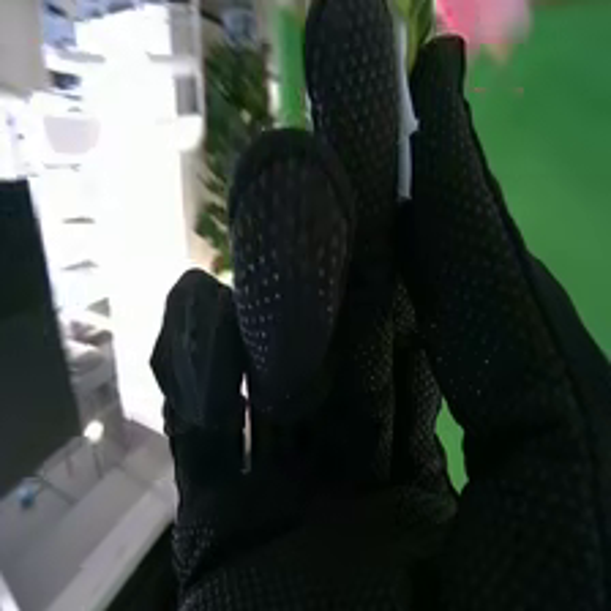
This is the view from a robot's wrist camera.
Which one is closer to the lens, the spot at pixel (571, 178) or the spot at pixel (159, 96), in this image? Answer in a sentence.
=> Pretty sure it's the spot at pixel (571, 178).
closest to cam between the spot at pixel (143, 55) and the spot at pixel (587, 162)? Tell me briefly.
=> Looks like the spot at pixel (587, 162).
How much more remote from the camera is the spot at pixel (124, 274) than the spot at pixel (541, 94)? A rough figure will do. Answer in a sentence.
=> The spot at pixel (124, 274) is farther by 206 cm.
